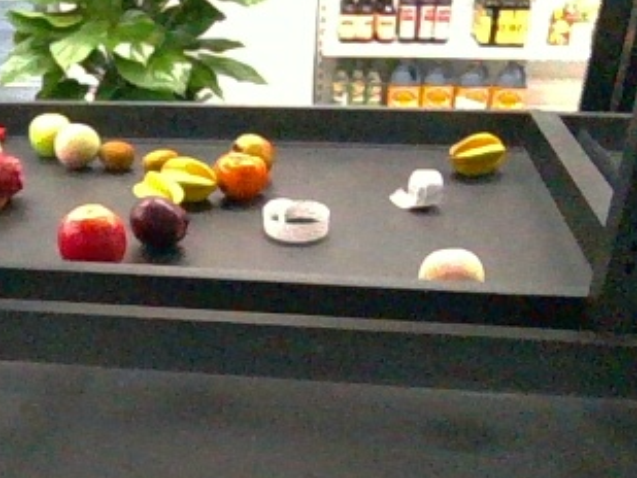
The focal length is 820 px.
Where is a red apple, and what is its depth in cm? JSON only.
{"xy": [91, 231], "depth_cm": 109.7}
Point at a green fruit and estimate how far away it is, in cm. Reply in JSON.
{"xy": [46, 126], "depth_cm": 149.6}
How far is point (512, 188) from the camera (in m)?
1.33
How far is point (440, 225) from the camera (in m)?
1.22
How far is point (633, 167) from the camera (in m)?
0.76
